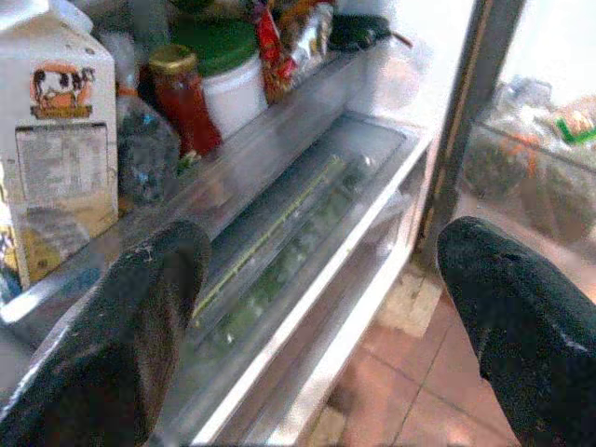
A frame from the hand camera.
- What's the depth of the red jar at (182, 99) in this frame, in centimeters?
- 31.4 cm.
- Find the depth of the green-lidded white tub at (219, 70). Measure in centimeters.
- 34.2 cm.
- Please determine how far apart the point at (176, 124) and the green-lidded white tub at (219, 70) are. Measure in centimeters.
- 6.4 cm.
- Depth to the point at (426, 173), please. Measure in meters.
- 0.590 m.
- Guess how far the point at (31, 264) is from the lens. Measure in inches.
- 10.0 in.
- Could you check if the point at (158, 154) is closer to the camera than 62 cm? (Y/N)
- Y.
